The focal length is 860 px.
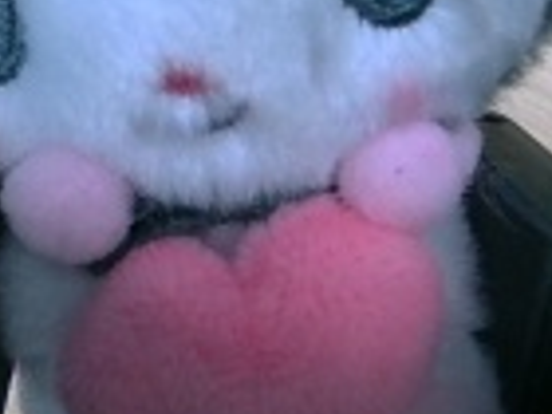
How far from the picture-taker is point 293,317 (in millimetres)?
69

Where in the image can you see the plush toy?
(203,49)

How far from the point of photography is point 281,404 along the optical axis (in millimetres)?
68

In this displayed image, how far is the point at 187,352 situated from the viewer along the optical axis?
0.068m

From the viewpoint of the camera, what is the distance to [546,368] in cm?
8.1
